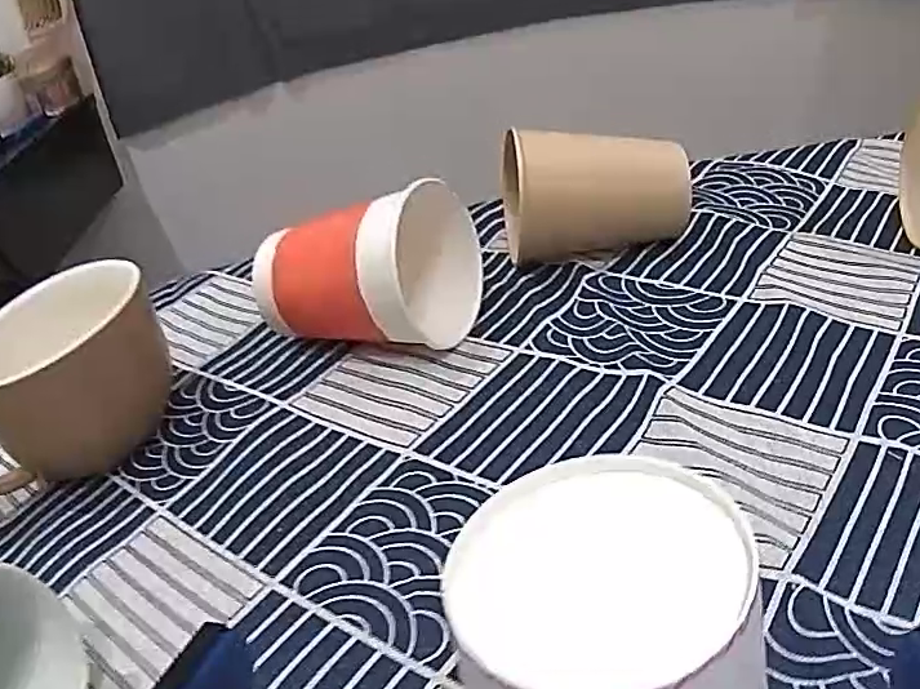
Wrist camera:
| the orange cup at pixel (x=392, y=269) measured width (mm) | 61 |
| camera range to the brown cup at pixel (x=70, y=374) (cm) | 27.8 |
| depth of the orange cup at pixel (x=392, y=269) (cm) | 31.3 |
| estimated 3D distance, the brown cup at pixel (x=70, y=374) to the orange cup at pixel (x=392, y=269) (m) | 0.142 |
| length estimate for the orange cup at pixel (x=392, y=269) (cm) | 10.9 |
